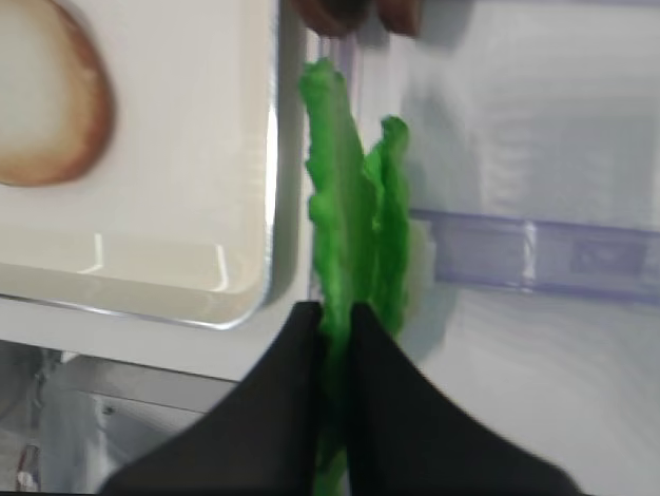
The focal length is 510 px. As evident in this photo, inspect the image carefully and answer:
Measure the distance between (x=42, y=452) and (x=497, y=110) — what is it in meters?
0.620

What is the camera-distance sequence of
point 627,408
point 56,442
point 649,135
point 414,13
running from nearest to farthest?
1. point 414,13
2. point 649,135
3. point 627,408
4. point 56,442

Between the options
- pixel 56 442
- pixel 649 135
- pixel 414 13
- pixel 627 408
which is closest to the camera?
pixel 414 13

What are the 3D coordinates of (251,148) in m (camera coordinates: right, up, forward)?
(-0.039, 0.049, 0.253)

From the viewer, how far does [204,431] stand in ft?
0.227

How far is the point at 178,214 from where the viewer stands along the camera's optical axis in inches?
10.54

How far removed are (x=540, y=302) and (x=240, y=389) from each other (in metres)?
0.198

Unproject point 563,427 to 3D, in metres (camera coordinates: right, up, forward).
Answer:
(0.114, -0.087, 0.255)

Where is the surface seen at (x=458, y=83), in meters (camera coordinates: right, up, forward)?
(0.058, 0.074, 0.230)

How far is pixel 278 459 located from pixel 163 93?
0.757ft

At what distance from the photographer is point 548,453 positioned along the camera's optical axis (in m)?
0.259

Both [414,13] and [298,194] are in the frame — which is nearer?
[414,13]

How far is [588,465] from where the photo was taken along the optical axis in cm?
25.6

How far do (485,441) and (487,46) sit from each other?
0.200 m

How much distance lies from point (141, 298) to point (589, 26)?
24.6 centimetres

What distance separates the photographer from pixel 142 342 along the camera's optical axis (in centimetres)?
29.1

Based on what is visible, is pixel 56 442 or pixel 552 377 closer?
pixel 552 377

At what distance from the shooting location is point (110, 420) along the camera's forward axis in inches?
22.72

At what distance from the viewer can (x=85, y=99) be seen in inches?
9.70

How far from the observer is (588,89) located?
221 mm

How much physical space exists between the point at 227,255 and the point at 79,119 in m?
0.096

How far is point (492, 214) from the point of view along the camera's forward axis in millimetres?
240
